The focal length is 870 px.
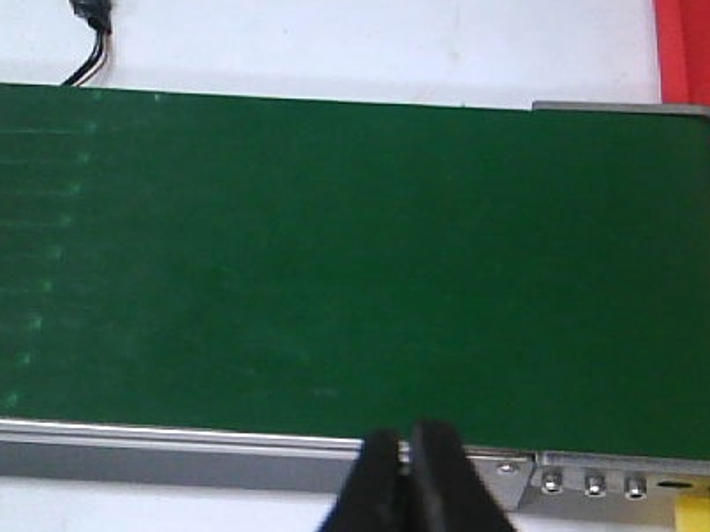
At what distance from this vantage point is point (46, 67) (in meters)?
0.478

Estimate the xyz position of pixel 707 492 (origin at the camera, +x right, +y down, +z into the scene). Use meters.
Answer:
(0.123, 0.079, 0.300)

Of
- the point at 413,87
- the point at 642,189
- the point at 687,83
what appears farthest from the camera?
the point at 413,87

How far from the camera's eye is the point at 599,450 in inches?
11.51

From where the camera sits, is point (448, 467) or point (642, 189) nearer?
point (448, 467)

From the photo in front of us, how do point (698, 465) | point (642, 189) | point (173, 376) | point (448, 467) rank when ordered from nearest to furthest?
1. point (448, 467)
2. point (698, 465)
3. point (173, 376)
4. point (642, 189)

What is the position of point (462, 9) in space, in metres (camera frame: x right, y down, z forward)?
(0.061, -0.145, 0.487)

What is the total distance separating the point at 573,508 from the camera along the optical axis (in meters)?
0.350

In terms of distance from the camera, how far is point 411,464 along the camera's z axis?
101 mm

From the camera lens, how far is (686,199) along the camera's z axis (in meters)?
0.339

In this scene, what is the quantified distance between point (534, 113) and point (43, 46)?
0.921 feet

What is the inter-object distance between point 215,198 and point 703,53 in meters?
0.281

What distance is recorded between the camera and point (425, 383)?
308 mm

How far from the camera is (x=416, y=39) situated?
47.7 cm

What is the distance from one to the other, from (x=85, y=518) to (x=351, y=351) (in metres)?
0.137

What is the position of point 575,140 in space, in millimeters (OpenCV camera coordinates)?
(91, -52, 355)

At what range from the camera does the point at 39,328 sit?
0.326 m

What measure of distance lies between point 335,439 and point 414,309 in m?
0.057

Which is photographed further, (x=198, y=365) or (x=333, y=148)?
(x=333, y=148)

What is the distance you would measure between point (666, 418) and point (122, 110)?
0.815 ft

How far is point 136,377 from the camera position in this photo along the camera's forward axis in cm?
31.4

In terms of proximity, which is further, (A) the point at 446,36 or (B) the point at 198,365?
(A) the point at 446,36

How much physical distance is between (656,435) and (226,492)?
0.174m
